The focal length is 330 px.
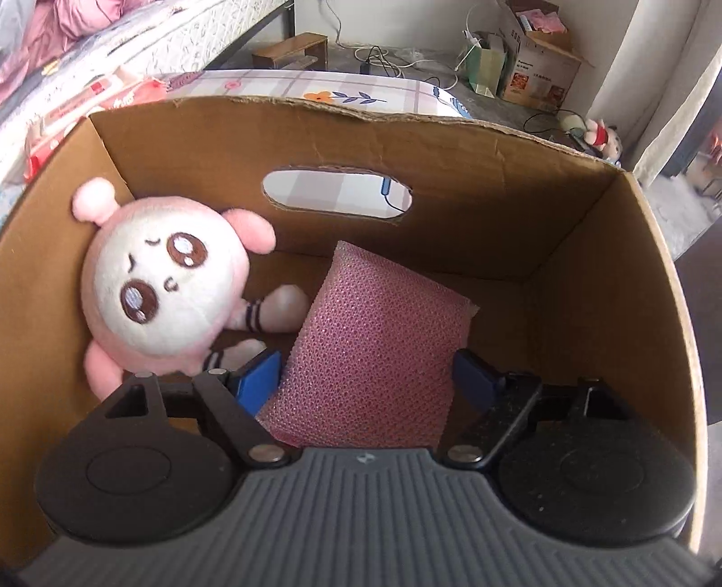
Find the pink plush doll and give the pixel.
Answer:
[167, 289]

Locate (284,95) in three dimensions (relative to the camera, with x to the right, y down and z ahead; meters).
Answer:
(-0.085, -0.188, 0.311)

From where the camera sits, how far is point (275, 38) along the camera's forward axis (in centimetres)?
141.0

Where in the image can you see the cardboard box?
(497, 190)

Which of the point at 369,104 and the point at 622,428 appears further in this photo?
the point at 369,104

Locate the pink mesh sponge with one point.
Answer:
(375, 343)

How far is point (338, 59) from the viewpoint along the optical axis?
1300 millimetres

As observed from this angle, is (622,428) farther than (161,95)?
No

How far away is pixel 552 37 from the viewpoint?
3.051ft

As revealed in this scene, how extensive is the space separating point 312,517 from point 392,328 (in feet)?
0.316

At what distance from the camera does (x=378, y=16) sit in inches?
51.00

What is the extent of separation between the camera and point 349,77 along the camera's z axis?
0.339 m

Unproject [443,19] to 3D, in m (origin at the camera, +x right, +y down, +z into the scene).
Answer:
(0.373, -1.231, 1.253)

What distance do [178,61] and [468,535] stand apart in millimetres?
1007

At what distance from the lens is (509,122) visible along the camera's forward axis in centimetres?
113.3

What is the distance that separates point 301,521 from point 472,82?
1561 millimetres

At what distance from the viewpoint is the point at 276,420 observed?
113 mm

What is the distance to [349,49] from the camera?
1361mm

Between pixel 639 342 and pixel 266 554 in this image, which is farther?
pixel 639 342

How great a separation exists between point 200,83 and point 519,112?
1271 mm
